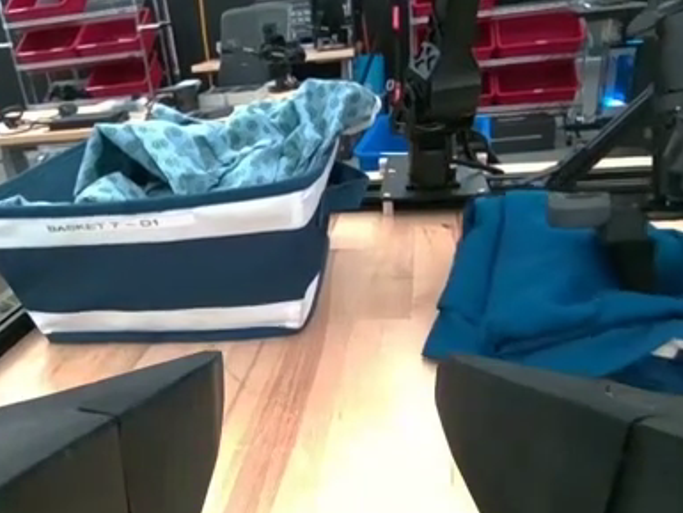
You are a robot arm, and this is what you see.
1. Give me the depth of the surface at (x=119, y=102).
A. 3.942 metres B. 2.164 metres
B
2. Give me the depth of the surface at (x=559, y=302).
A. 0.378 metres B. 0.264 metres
A
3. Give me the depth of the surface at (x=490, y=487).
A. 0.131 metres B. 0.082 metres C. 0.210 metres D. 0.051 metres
B
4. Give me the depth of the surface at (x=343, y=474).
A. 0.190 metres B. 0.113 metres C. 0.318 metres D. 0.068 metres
C
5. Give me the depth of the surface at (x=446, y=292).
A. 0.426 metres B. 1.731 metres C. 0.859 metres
A
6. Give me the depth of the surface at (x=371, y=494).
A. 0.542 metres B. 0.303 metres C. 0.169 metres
B
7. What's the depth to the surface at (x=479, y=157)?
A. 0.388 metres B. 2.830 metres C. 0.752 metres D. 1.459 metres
C
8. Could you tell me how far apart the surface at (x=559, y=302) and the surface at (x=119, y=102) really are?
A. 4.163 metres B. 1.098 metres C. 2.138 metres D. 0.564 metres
C
